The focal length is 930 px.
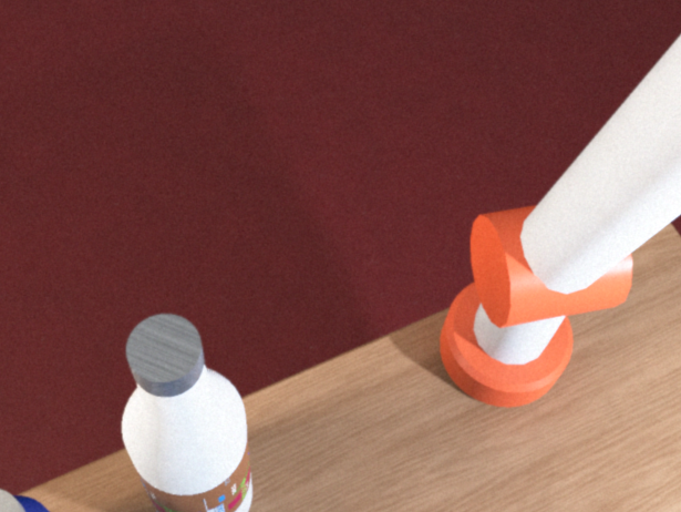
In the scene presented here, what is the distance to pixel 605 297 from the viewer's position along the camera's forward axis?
50.5 centimetres

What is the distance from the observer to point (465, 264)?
4.646 ft

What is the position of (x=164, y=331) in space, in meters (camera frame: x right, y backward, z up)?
(-0.072, -0.377, -0.031)

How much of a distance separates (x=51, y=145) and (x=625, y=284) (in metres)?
1.167

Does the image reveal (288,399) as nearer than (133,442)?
No

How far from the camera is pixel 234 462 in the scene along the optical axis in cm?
45.8

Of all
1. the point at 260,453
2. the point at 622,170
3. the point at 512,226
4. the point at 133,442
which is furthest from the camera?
the point at 260,453

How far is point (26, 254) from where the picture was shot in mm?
1379

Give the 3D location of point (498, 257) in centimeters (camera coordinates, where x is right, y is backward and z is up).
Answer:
(8.5, -49.7, -0.1)

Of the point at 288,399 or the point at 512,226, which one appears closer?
the point at 512,226

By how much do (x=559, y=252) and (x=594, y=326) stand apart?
21.6 cm

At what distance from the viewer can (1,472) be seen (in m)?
1.223

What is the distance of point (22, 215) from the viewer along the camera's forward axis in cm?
141.1

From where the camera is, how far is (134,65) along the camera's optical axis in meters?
1.562

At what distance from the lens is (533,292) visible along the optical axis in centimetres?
49.0

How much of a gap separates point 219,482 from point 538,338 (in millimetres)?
212

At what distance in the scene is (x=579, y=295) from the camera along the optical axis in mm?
498

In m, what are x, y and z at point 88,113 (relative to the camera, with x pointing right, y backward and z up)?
(-0.412, -1.509, 0.232)

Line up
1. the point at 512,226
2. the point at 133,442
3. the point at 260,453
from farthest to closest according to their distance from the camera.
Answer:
the point at 260,453
the point at 512,226
the point at 133,442

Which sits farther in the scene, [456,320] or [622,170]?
[456,320]

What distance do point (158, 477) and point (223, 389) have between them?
5.2 centimetres

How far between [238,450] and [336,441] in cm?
15.2

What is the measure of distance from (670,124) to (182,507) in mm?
309
